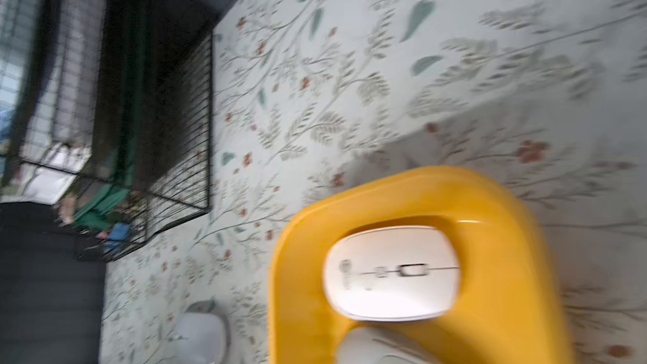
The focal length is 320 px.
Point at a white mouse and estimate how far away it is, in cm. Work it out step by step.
Pixel: (389, 269)
Endpoints: (323, 279), (459, 269)
Size in the image = √((459 − 323)² + (279 − 269)²) = 136 px
True size ≈ 9.0 cm
Distance = focal length × true size / size in the image = 320 × 9.0 / 136 = 21.2 cm
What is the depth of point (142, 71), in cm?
43.9
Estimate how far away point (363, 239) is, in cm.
22.9
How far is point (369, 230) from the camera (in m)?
0.23
